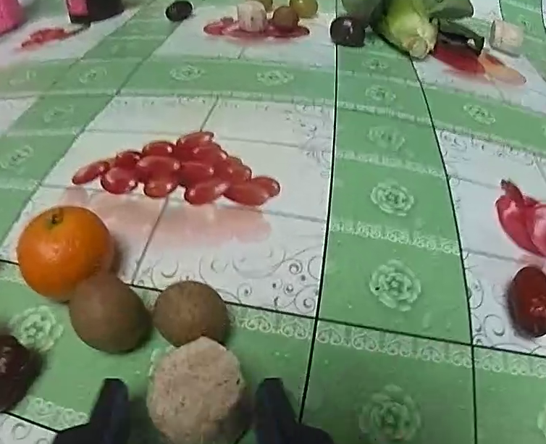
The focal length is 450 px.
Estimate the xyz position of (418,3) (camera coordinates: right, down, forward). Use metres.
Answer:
(0.124, -0.177, 0.318)

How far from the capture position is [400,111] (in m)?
0.254

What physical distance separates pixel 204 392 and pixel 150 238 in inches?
3.23

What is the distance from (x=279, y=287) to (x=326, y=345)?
0.092ft

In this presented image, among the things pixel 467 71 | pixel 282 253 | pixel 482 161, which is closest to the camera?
pixel 282 253

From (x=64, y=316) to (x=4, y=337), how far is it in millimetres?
28

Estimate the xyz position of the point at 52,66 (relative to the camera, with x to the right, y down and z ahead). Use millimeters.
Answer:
(-167, -129, 308)

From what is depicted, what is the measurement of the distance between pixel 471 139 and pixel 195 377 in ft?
0.690

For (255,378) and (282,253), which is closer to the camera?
(255,378)

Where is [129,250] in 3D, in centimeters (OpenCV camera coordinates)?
(-5.6, 1.1, 16.7)

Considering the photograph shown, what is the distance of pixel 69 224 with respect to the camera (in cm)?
13.8

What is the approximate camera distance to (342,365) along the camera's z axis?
136 millimetres

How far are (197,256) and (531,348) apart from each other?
133 millimetres

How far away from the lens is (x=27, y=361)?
0.119m

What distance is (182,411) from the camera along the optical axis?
0.337 ft

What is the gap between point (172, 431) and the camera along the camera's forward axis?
102mm

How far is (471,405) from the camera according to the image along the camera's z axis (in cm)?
12.7

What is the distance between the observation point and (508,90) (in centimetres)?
30.2

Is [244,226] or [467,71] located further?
[467,71]

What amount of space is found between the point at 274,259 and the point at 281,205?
0.030 meters

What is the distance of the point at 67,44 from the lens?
1.130 ft

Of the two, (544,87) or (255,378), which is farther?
(544,87)

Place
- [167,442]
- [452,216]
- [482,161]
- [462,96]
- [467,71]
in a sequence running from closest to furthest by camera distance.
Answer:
[167,442]
[452,216]
[482,161]
[462,96]
[467,71]
